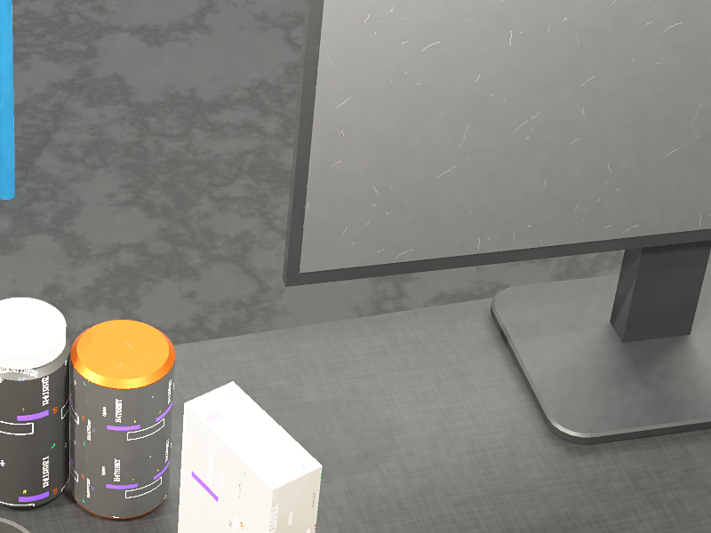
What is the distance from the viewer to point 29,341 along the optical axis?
4.290 ft

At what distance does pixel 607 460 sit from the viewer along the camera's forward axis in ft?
4.820

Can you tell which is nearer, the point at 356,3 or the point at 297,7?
the point at 356,3

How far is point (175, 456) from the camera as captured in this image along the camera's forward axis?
1.435 m

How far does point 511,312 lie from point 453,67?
0.287 metres

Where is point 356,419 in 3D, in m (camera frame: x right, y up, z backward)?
(0.001, -0.108, -1.480)

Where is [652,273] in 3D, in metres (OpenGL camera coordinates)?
(0.214, -0.005, -1.520)

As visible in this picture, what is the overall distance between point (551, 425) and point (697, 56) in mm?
281

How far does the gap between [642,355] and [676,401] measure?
5.3 centimetres

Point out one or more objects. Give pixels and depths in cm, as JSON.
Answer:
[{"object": "can", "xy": [121, 418], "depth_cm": 132.4}]

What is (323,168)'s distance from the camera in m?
1.364

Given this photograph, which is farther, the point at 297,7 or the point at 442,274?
the point at 297,7

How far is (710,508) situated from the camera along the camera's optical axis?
1440 mm

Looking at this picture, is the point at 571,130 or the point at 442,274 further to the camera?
the point at 442,274

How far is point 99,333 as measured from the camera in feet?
4.401

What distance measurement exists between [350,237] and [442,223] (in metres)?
0.064

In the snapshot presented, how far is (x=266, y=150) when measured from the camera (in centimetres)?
329.9

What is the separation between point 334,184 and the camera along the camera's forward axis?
1374mm
